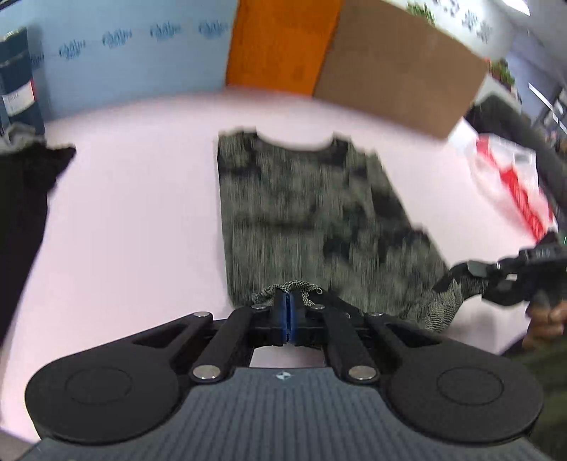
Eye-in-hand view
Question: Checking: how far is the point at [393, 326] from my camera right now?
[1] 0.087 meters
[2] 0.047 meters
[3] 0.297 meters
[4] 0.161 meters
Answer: [1]

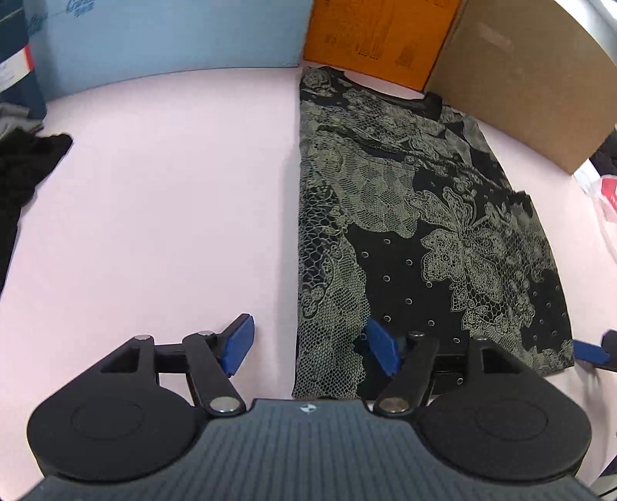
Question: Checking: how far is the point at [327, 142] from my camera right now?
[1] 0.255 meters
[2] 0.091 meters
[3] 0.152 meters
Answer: [1]

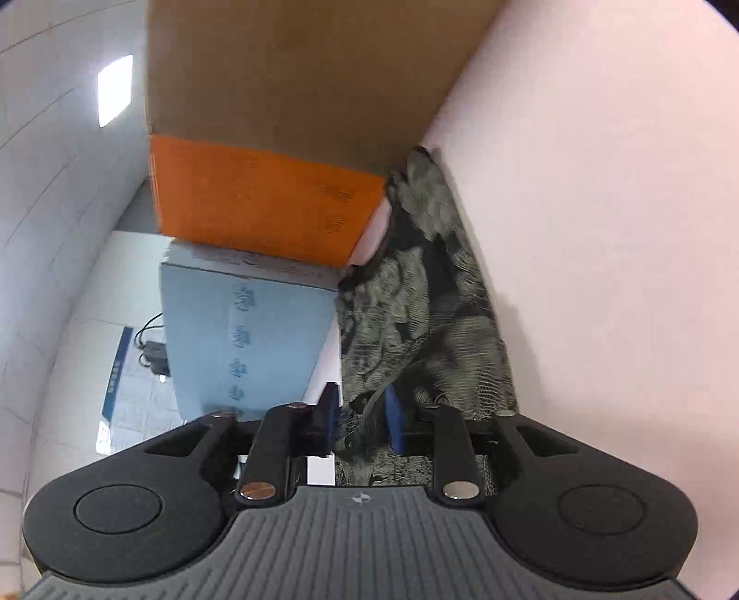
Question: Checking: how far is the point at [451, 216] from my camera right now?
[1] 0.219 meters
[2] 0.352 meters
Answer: [1]

